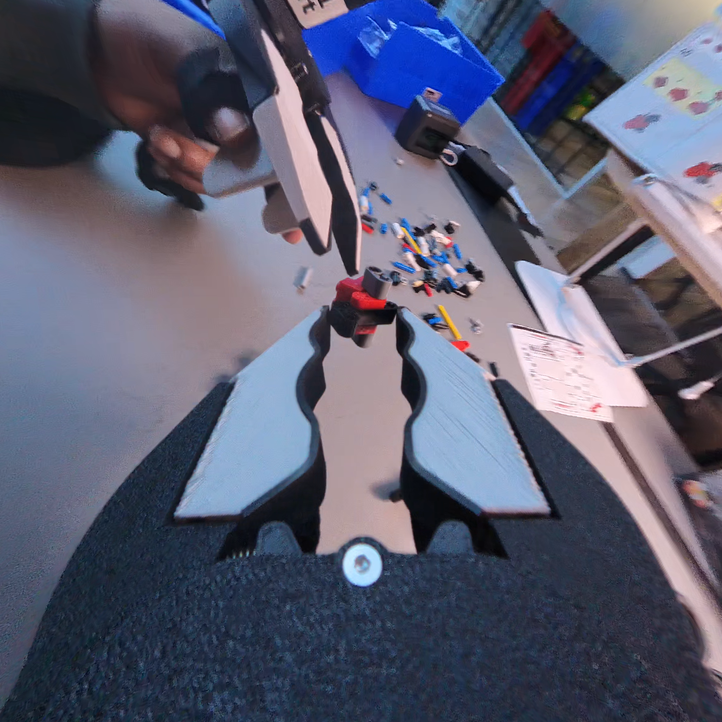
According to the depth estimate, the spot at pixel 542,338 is 40.4 centimeters from the camera.
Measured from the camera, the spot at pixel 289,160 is 13.9 centimeters away.
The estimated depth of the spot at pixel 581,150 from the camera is 409.5 centimeters.
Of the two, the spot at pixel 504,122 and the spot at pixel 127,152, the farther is the spot at pixel 504,122.
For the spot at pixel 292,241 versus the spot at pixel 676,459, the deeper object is the spot at pixel 676,459.
